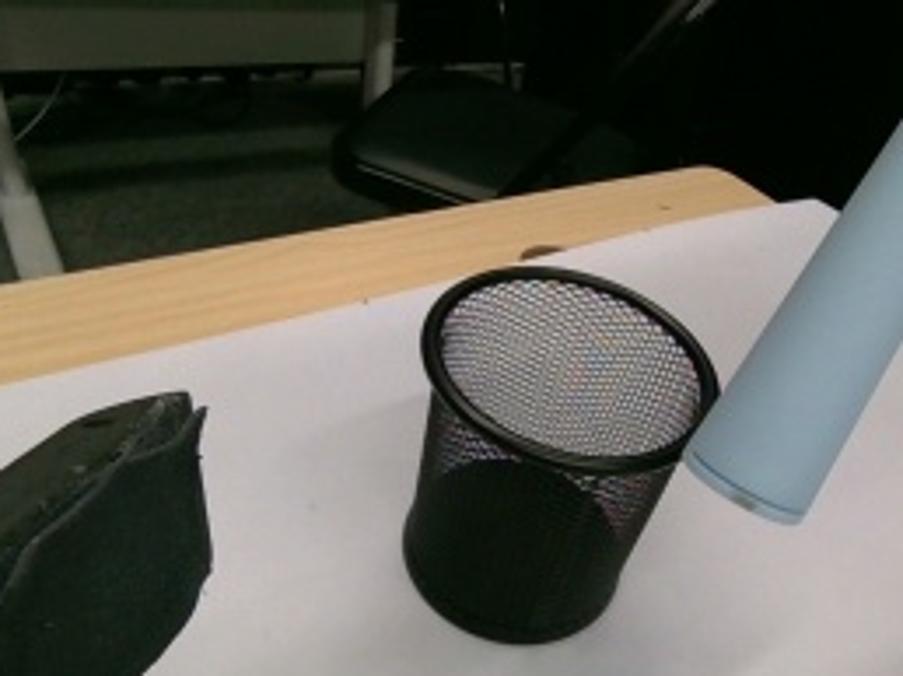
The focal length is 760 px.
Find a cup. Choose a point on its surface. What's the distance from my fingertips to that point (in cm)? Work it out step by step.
Where the fingertips would meet: pixel (593, 434), depth ~ 11.2 cm
Cup: pixel (568, 373), depth ~ 27.1 cm
Ahead = object depth - fingertip depth = 27.1 - 11.2 = 15.9 cm
Right of the fingertips ~ 0.6 cm
Down from the fingertips ~ -1.9 cm
Total distance = sqrt(ahead**2 + right**2 + down**2) = sqrt(15.9**2 + 0.6**2 + (-1.9)**2) = 16.0 cm
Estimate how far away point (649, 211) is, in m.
0.566
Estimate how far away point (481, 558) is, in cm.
23.9
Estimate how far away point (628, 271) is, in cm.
45.6
